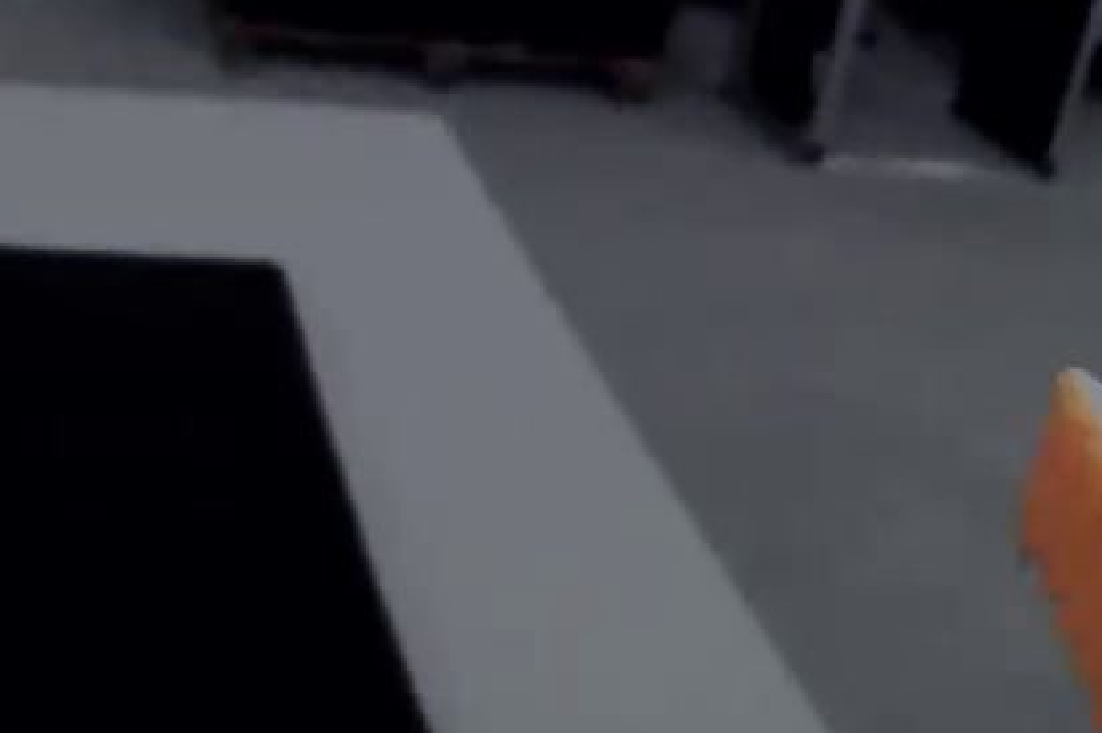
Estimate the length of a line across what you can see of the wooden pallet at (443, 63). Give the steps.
Real size ~ 98.5 cm
Edges: (218, 40), (657, 85)
Size in pixels = sqrt((657 - 218)**2 + (85 - 40)**2) = 441 px
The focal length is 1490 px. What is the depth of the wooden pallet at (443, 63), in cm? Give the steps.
Depth = focal length * real size / size in pixels = 1490 * 98.5 / 441 = 332.8 cm
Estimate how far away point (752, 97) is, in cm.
332.0
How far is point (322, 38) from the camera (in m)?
3.202
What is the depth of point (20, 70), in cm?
277.6
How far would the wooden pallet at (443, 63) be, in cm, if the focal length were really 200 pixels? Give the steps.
Depth = focal length * real size / size in pixels = 200 * 98.5 / 441 = 44.7 cm
